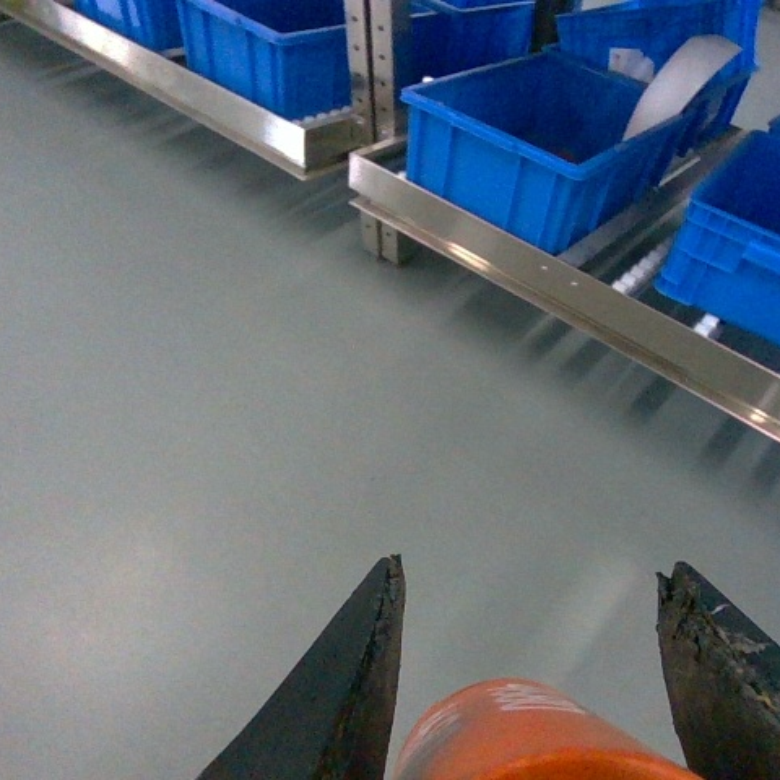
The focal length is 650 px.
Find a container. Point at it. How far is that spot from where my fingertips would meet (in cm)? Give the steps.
Where the fingertips would meet: pixel (520, 553), depth: about 10.1 cm
Container: pixel (545, 169), depth: about 98.5 cm
Ahead = object depth - fingertip depth = 98.5 - 10.1 = 88.4 cm
Right of the fingertips: about 11.7 cm
Down from the fingertips: about -38.3 cm
Straight-line distance = sqrt(ahead^2 + right^2 + down^2) = sqrt(88.4^2 + 11.7^2 + (-38.3)^2) = 97.0 cm
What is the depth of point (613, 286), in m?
1.058
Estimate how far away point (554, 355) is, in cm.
143.0
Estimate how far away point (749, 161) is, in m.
1.243
